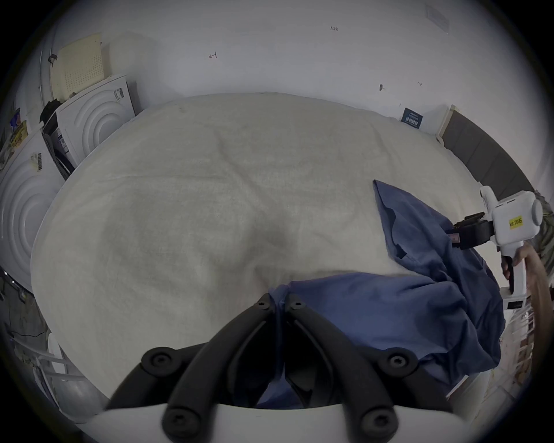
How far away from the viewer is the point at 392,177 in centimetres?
28.4

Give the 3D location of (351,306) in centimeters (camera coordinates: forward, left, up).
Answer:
(13.9, -7.4, -8.4)

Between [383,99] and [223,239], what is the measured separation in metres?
1.16

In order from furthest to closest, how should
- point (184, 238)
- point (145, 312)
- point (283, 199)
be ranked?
1. point (283, 199)
2. point (184, 238)
3. point (145, 312)

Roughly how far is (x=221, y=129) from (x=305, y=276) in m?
0.37

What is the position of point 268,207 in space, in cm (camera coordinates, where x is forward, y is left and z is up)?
(21.1, 1.1, 1.9)

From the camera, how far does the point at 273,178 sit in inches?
9.64

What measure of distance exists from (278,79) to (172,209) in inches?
36.30

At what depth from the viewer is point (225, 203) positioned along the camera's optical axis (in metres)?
0.21

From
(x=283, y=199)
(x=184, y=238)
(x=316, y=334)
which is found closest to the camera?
(x=316, y=334)

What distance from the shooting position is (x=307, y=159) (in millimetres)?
282

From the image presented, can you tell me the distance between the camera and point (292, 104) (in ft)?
1.74

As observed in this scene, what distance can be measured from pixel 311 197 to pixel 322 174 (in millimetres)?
61

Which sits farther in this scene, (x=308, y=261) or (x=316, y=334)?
(x=308, y=261)

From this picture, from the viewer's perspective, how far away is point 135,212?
0.631 ft

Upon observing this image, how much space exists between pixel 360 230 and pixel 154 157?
41.6 centimetres

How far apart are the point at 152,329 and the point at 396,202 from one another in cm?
38.0

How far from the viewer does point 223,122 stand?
372 millimetres

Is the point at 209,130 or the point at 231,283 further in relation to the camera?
the point at 209,130

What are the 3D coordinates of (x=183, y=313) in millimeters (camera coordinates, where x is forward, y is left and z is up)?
(130, 93, -91)

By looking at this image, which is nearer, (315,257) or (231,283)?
(231,283)

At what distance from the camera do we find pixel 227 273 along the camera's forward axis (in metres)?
0.16

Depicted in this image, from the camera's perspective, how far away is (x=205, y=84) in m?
0.69
